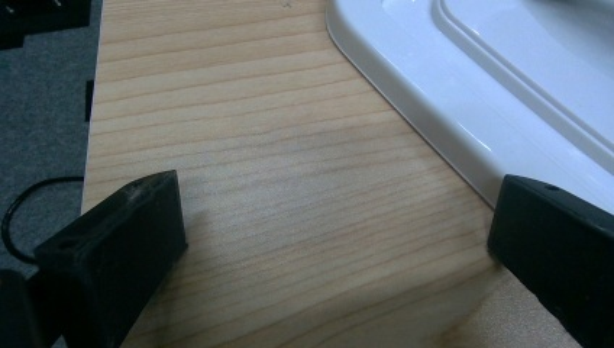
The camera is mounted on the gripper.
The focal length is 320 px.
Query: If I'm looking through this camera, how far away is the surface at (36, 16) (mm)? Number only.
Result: 1070
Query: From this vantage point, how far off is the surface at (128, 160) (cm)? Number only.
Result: 11.2
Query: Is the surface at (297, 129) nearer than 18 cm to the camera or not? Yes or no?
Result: yes
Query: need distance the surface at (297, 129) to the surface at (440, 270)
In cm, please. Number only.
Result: 6.8
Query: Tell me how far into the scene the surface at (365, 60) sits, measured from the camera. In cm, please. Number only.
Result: 12.2
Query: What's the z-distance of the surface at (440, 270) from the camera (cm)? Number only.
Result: 9.7
